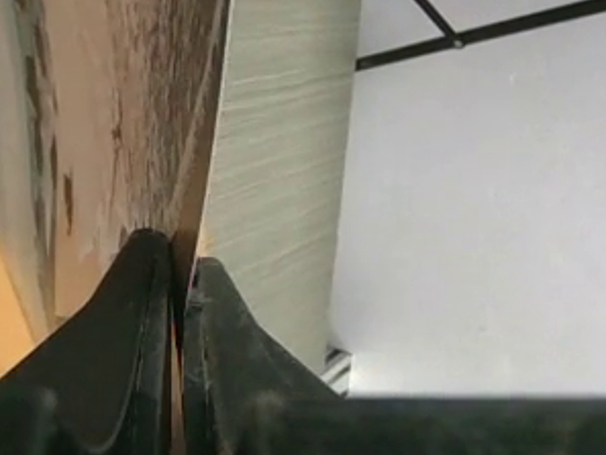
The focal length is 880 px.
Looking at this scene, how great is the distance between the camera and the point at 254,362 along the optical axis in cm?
9.4

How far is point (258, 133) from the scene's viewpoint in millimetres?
680

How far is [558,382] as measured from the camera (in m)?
0.863

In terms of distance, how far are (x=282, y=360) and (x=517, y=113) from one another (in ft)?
2.412

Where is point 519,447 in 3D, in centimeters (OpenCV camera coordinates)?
(0.8, 0.8, 3.5)

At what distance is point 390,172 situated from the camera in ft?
2.823

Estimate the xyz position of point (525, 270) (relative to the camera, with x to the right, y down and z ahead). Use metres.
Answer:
(0.200, 0.037, 0.842)

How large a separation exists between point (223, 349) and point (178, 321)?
16 millimetres

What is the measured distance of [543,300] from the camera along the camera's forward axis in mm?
844

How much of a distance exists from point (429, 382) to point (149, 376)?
859 millimetres

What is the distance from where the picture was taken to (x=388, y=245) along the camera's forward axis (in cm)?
89.1

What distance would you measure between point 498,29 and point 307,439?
0.747m

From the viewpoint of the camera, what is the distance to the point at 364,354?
95.0 centimetres

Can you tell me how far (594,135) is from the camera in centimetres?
77.8

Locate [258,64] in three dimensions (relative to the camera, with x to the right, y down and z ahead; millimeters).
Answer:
(-35, -123, 657)

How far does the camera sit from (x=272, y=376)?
0.090 meters
